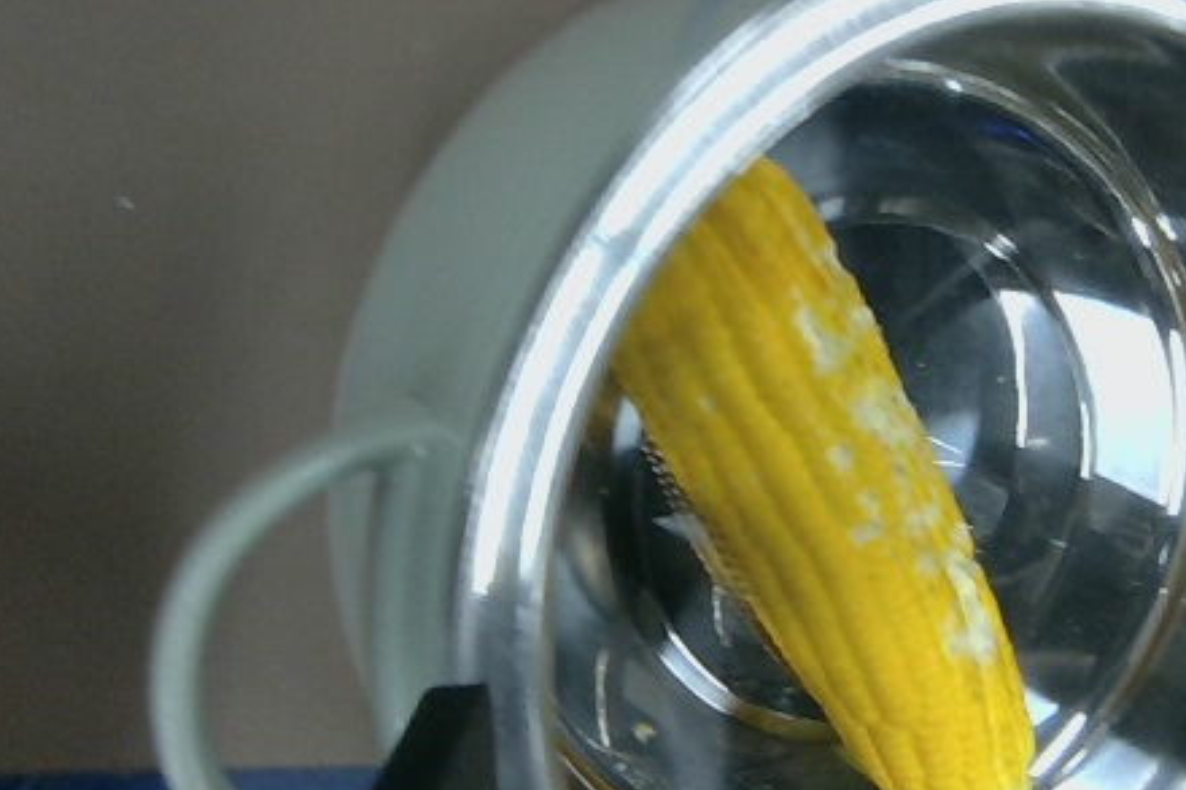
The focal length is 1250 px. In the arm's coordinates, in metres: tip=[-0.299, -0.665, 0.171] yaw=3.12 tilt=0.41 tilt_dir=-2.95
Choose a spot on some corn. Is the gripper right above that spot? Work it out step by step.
Corn: at (756, 376)
Going straight down, the gripper lands at: (580, 492)
Gap right in the image ≈ 0.023 m
Gap up in the image ≈ 0.032 m
Image right, in the arm's axes = (cos(yaw), sin(yaw)) = (cos(3.12), sin(3.12)) = (-1.000, 0.022)
Image up, in the arm's axes = (-sin(yaw), cos(yaw)) = (-0.022, -1.000)
Move = gap right × image right + gap up × image up = 0.023 × (-1.000, 0.022) + 0.032 × (-0.022, -1.000) = (-0.024, -0.031) m
Goal = tip + move = (-0.299, -0.665) + (-0.024, -0.031) = (-0.323, -0.696) m
Length of the move = √((-0.024)² + (-0.031)²) = 0.039 m
Lined up (within 0.02 m)? 0.039 ≥ 0.02, so no
